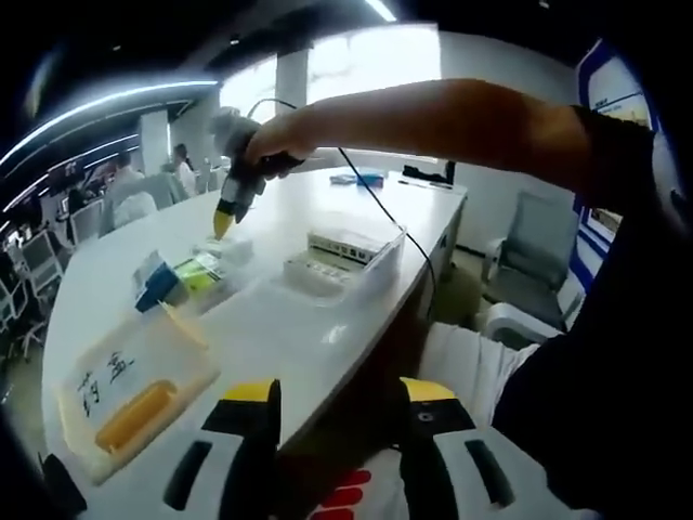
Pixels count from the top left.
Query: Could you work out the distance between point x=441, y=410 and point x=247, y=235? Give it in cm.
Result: 51.4 centimeters
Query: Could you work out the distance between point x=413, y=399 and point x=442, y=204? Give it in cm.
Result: 92.7 centimeters
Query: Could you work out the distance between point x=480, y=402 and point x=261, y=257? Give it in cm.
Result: 44.1 centimeters
